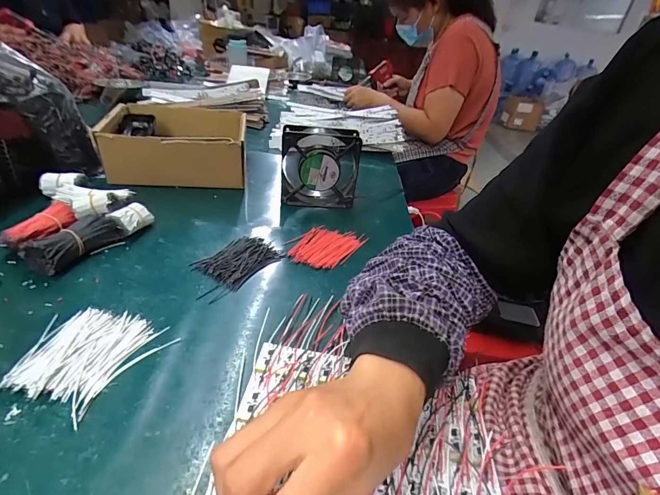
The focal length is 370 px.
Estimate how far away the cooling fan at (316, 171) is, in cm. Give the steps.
Edges: (321, 127), (321, 207)
True span: about 12.7 cm
Span in pixels = 207 - 127 = 80 px
Distance from the camera = focal length * true span / span in pixels = 370 * 12.7 / 80 = 58.7 cm
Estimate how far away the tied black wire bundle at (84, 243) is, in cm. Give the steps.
Edges: (27, 264), (151, 213)
True span: about 16.3 cm
Span in pixels = sqrt((151 - 27)^2 + (264 - 213)^2) = 134 px
Distance from the camera = focal length * true span / span in pixels = 370 * 16.3 / 134 = 45.0 cm
